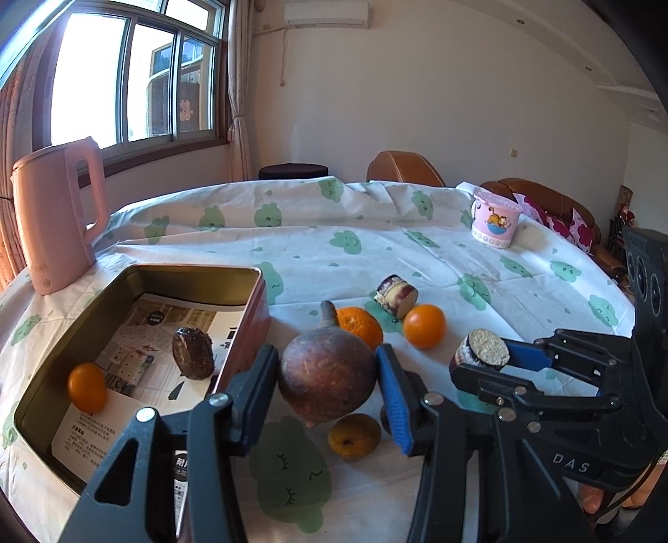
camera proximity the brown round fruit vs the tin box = brown round fruit
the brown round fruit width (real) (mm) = 42
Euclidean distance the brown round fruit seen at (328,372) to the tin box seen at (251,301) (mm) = 90
